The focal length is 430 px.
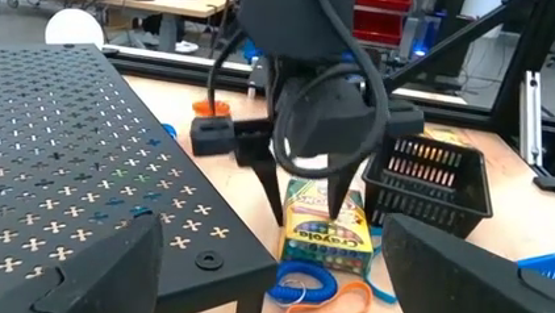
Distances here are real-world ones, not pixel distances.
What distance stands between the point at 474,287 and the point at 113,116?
0.217 meters

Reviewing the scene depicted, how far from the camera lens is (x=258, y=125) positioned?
33.6cm

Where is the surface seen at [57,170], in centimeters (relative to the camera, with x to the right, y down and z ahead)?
(-10.1, 0.6, 18.6)

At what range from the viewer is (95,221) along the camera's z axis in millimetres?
158

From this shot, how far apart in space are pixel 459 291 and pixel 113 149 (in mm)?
177

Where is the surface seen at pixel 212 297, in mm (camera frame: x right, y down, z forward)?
(-23, 49, 146)

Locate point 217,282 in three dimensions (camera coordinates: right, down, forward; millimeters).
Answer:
(-21, 43, 145)

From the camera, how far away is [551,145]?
74.0cm

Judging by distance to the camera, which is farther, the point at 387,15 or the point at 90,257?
the point at 387,15

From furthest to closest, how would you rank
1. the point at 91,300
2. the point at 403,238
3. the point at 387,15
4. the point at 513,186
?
the point at 387,15 > the point at 513,186 > the point at 403,238 > the point at 91,300

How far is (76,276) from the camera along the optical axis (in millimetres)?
68

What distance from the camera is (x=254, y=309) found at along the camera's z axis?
0.565ft

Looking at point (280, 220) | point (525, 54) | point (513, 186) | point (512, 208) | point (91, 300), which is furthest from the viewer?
point (525, 54)

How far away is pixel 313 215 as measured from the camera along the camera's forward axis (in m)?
0.387

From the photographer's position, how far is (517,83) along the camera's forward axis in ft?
2.295

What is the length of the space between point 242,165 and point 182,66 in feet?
1.632

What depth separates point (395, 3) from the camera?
3.830 metres

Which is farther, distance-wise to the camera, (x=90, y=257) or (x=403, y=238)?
(x=403, y=238)

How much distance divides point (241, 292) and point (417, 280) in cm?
7.9

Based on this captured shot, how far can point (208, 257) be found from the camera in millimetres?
152

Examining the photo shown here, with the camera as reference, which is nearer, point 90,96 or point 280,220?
point 90,96

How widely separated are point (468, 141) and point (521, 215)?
0.204 metres

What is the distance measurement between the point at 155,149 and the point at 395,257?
0.489ft
